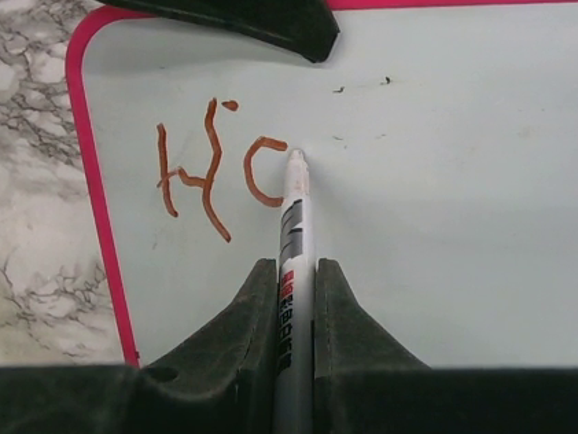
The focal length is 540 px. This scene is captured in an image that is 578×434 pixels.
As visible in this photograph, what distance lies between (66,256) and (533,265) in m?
0.30

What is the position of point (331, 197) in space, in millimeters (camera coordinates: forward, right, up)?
(192, 15, 7)

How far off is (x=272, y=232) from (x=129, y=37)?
82 millimetres

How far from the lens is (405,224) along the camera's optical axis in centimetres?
19.3

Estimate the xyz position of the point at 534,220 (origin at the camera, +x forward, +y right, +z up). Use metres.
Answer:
(0.186, 0.088, -0.001)

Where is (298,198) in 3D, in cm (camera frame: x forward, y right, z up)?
(16.7, 0.3, 0.6)

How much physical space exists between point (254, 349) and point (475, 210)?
0.13 m

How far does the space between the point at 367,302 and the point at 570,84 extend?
4.13 inches

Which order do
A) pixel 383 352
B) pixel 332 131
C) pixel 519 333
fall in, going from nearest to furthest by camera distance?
1. pixel 383 352
2. pixel 332 131
3. pixel 519 333

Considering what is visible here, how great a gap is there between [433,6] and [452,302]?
0.11 meters

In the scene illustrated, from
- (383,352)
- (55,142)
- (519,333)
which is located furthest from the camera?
(55,142)

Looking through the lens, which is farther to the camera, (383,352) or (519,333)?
(519,333)

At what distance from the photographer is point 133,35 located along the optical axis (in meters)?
0.18

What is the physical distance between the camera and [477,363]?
0.21 metres

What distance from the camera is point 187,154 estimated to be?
0.19m

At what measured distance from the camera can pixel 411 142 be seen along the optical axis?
0.18m

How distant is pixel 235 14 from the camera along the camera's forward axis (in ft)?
0.54

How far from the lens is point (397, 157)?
184 millimetres

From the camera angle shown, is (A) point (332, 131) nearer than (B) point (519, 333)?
Yes

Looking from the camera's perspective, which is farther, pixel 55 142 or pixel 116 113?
pixel 55 142

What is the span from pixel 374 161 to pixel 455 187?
30 millimetres

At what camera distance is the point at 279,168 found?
190 millimetres

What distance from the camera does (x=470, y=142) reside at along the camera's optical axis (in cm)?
17.9
